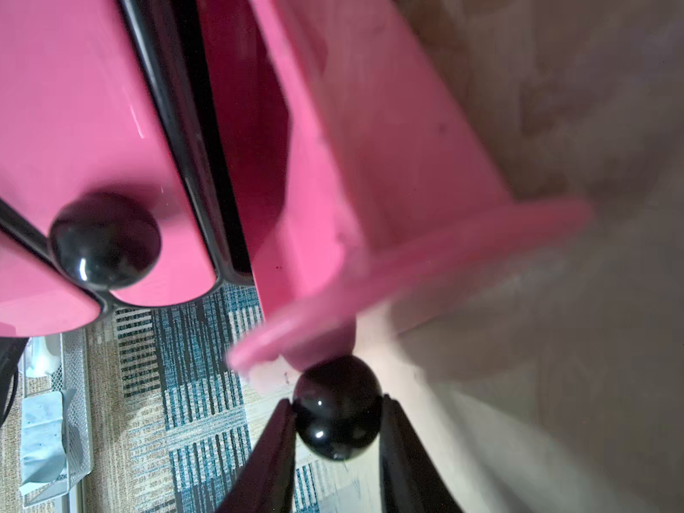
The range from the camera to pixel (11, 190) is 8.6 centimeters.
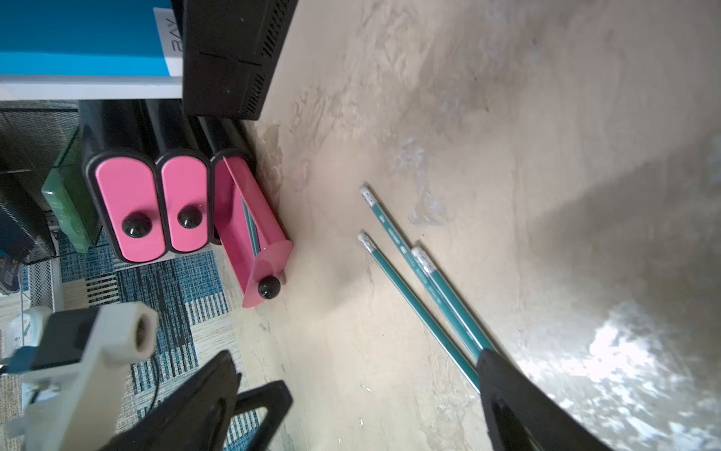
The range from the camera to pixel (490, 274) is 14.3 centimeters.
